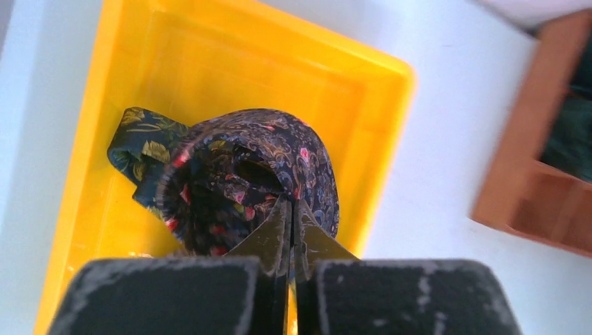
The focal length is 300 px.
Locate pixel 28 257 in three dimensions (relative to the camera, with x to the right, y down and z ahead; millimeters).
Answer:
(-242, 81, 267)

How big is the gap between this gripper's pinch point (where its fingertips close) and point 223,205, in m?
0.044

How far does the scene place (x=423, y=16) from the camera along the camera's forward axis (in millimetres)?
321

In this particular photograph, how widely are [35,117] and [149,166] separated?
107mm

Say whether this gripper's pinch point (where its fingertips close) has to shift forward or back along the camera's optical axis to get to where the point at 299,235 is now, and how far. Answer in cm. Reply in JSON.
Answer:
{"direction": "back", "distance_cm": 5.5}

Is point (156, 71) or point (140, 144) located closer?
point (140, 144)

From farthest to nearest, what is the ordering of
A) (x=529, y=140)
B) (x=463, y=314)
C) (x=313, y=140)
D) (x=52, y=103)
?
(x=529, y=140) → (x=52, y=103) → (x=313, y=140) → (x=463, y=314)

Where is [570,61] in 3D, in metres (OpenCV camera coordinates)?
(0.297, -0.116, 0.325)

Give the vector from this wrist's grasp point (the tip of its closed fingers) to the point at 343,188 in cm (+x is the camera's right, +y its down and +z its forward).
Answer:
(5.0, 0.4, 16.5)

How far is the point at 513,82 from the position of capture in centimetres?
36.5

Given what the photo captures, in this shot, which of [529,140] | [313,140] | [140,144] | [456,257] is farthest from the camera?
[456,257]

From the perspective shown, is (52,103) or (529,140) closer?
(52,103)

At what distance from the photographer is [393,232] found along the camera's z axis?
1.173 ft

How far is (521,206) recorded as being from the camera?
0.386 metres

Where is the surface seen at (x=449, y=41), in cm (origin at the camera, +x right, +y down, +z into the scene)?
(17.0, -14.2, 33.4)

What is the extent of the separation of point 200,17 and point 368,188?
0.685ft

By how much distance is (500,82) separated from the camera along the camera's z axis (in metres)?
0.360

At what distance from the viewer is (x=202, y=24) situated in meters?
0.259

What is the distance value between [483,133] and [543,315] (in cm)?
31.6

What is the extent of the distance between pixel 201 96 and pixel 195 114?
0.66 inches

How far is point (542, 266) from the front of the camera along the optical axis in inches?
17.07

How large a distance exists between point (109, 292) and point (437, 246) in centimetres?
40.7

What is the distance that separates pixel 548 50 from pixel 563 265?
1.040ft

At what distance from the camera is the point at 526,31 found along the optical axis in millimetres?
363

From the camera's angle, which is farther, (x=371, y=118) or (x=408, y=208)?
(x=408, y=208)

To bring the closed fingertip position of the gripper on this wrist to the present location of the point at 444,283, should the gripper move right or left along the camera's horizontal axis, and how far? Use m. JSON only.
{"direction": "right", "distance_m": 0.019}

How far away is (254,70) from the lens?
0.284 metres
